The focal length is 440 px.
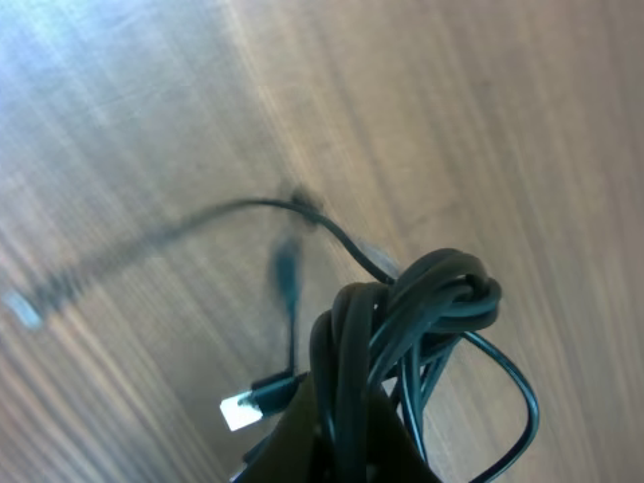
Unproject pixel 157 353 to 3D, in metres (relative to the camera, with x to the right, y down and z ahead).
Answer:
(-0.091, 0.062, 0.246)

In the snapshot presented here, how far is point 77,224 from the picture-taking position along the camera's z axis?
0.727ft

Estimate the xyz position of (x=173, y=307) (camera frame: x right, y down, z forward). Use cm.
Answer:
(-8.2, 3.7, 24.5)

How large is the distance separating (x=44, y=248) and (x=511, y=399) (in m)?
0.35

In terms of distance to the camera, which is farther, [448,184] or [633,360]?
[633,360]

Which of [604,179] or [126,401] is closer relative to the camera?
[126,401]

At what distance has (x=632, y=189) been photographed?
0.37 metres

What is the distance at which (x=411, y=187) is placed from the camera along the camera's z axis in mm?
289

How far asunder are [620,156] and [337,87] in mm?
270

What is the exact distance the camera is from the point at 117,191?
0.740ft

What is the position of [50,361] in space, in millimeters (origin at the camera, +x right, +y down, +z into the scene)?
(-138, 61, 227)

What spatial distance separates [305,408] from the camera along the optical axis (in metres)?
0.07

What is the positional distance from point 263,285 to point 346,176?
0.274 ft

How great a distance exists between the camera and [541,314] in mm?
356

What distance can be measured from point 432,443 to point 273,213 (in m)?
0.22

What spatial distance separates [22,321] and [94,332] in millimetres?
32

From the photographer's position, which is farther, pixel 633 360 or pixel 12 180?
pixel 633 360

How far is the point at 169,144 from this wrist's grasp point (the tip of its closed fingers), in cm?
18.0

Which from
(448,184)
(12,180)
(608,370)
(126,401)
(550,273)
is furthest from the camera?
(608,370)

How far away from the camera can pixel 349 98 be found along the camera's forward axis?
0.862 feet

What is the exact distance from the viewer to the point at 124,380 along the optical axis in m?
0.24

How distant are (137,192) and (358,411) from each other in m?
0.20

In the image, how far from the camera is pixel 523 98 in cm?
31.2

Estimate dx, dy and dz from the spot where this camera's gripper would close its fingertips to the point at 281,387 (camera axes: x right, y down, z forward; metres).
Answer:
(-0.030, 0.058, 0.182)

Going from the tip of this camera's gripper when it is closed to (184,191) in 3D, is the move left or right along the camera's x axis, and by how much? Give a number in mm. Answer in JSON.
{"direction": "left", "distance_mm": 78}

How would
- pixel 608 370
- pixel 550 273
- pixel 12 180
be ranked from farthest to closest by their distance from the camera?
1. pixel 608 370
2. pixel 550 273
3. pixel 12 180

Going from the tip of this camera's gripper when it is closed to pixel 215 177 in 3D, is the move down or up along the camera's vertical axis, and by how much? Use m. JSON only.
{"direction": "up", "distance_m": 0.069}
